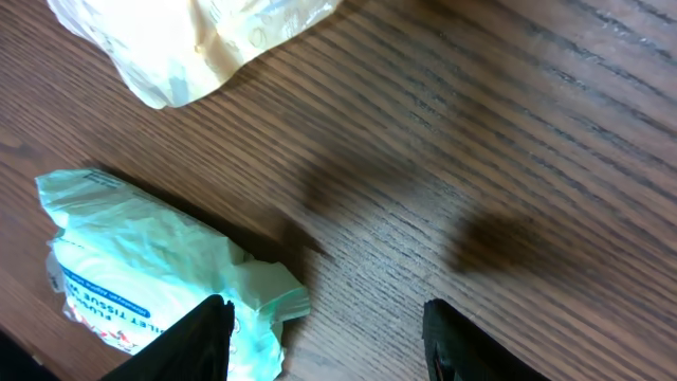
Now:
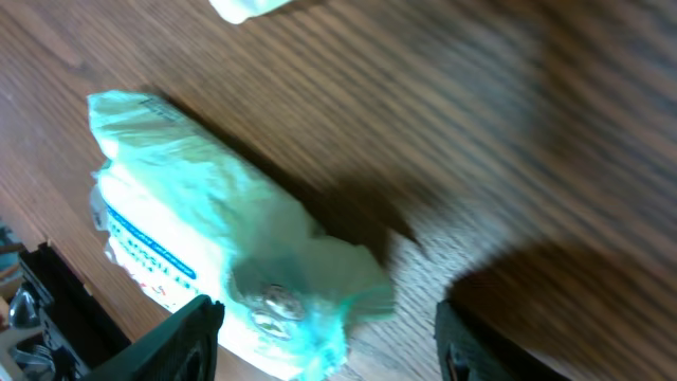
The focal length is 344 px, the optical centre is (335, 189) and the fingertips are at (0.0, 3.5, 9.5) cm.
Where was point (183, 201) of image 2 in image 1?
[130, 252]
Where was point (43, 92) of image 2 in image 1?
out of view
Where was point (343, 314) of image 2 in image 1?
[271, 319]
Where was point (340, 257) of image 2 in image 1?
[262, 274]
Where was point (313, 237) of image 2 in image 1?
[241, 263]
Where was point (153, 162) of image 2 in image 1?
[101, 224]
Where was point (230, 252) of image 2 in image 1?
[175, 286]
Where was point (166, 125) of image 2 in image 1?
[110, 192]
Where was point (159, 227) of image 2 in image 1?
[111, 277]
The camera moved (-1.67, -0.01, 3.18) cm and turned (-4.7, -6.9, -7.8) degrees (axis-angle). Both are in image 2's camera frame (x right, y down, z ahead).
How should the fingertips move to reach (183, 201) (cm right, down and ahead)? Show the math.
Match in image 1: (130, 252)
Lens distortion: small
Corrected for the turn = (130, 252) rotated by (4.7, 6.9, 7.8) degrees = (180, 197)
Parallax in y = 197 - 201 = -4 px, too small to triangulate
Estimated depth ≈ 9.6 cm
Right of the camera = (x - centre x) * depth / focal length = (183 - 335) * 9.6 / 344 = -4.2 cm
Down from the camera = (y - centre y) * depth / focal length = (201 - 189) * 9.6 / 344 = 0.3 cm
From the fingertips = (right, down, depth) - fingertips = (-4.2, 0.3, 9.6) - (0.0, 3.5, 9.5) = (-4.2, -3.2, 0.1) cm
Is that point where the fingertips would close? no
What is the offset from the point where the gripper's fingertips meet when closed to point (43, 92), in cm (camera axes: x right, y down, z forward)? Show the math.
Match in image 1: out of view, so can't triangulate
Estimated depth ≈ 18.8 cm
Right of the camera = (x - centre x) * depth / focal length = (43 - 335) * 18.8 / 344 = -16.0 cm
Down from the camera = (y - centre y) * depth / focal length = (92 - 189) * 18.8 / 344 = -5.3 cm
From the fingertips = (right, down, depth) - fingertips = (-16.0, -5.3, 18.8) - (0.0, 3.5, 9.5) = (-16.0, -8.8, 9.3) cm
Is that point where the fingertips would close? no
